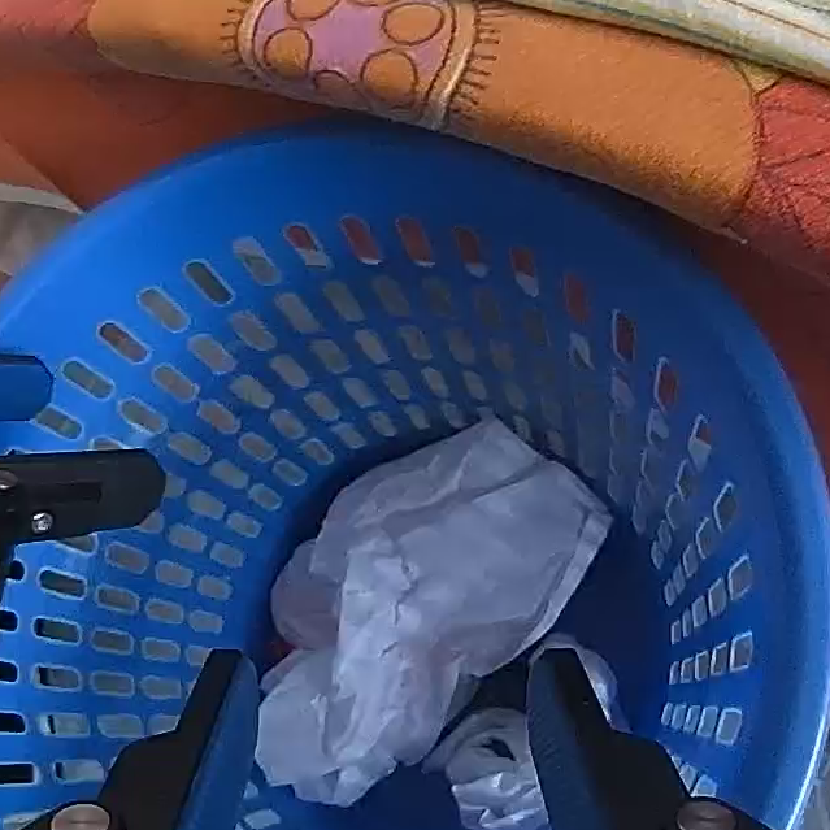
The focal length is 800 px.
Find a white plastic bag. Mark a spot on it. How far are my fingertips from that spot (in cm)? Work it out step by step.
Where the fingertips would meet: at (400, 684), depth ~ 12.9 cm
White plastic bag: at (456, 548), depth ~ 35.7 cm
Ahead = object depth - fingertip depth = 35.7 - 12.9 = 22.8 cm
Right of the fingertips ~ 2.7 cm
Down from the fingertips ~ 0.1 cm
Total distance = sqrt(ahead**2 + right**2 + down**2) = sqrt(22.8**2 + 2.7**2 + 0.1**2) = 23.0 cm
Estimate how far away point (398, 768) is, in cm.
35.8
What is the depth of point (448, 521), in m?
0.36
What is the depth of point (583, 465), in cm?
33.6
